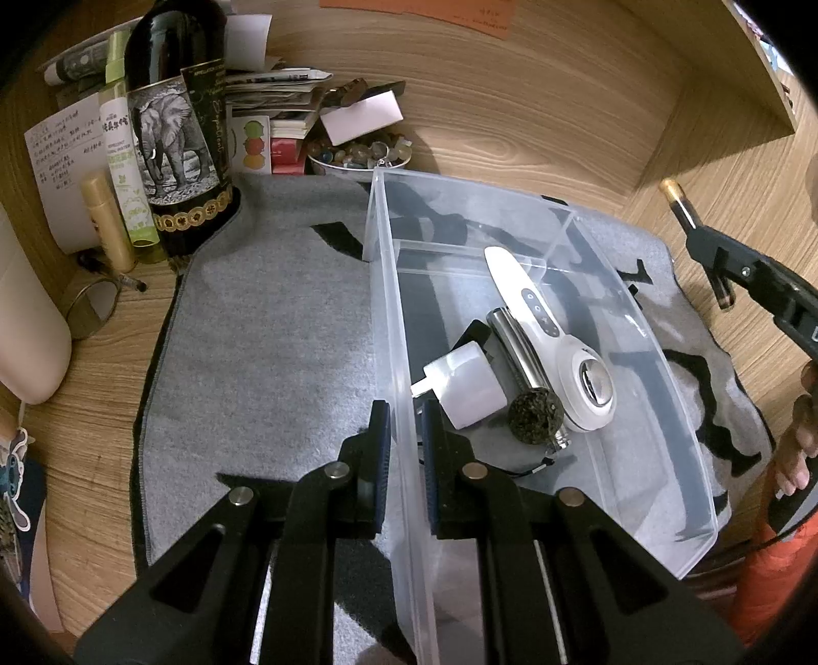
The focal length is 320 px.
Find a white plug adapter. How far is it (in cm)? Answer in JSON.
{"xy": [466, 384], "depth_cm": 14.4}
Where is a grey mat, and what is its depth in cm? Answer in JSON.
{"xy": [266, 358], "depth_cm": 17.4}
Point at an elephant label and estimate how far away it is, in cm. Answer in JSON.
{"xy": [177, 138], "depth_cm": 12.2}
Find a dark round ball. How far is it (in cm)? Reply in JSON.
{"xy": [535, 417], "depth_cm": 16.0}
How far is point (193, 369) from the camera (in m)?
0.158
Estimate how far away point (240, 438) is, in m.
0.142
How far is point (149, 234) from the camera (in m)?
0.190
